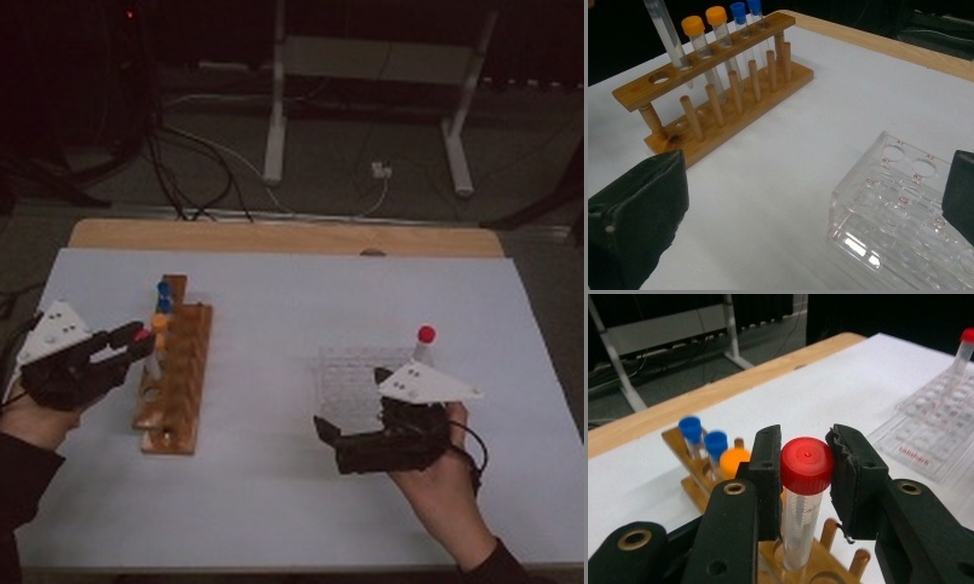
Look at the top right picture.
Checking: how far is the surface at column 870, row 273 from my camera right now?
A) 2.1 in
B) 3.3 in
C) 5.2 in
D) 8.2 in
D) 8.2 in

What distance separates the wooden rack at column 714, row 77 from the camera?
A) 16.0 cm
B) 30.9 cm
B) 30.9 cm

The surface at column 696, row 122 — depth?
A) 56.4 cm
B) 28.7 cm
B) 28.7 cm

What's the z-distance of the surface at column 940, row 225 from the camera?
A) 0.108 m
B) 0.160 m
B) 0.160 m

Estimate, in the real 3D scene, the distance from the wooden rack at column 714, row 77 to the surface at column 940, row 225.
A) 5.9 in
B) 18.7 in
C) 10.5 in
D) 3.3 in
C) 10.5 in

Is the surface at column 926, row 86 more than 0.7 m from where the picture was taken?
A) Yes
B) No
B) No

